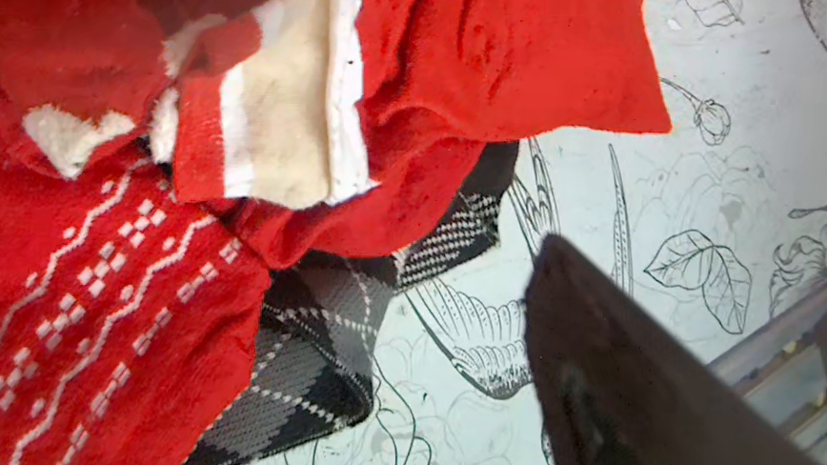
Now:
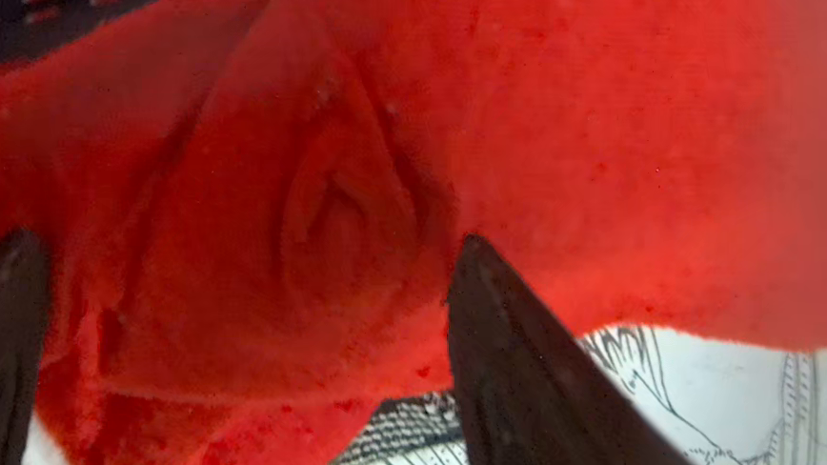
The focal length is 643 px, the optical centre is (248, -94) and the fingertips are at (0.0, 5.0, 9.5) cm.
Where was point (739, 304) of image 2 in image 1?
[615, 106]
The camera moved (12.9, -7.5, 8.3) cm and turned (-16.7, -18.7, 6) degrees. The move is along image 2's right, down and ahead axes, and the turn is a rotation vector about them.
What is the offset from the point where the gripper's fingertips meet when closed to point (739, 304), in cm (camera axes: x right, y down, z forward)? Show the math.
In image 1: (615, 106)
Lens distortion: small
With the camera's turn undone = (615, 106) rotated by (16.7, 18.7, -6) degrees = (959, -121)
Shift in y = -121 - 304 = -425 px
Pixels from centre = -121 - (-94) = -27 px
Depth = (focal length × move down - pixels from centre × move ahead) / shift = (643 × (-7.5) - (-27) × 8.3) / (-425) = (-4822.5 - (-224.1)) / (-425) = -4598.4 / (-425) = 10.8 cm
Right of the camera ≈ 8.3 cm
Down from the camera ≈ 6.3 cm
From the fingertips = (right, down, depth) - fingertips = (8.3, 6.3, 10.8) - (0.0, 5.0, 9.5) = (8.3, 1.3, 1.3) cm
If I closed now, would that point be between the fingertips? no
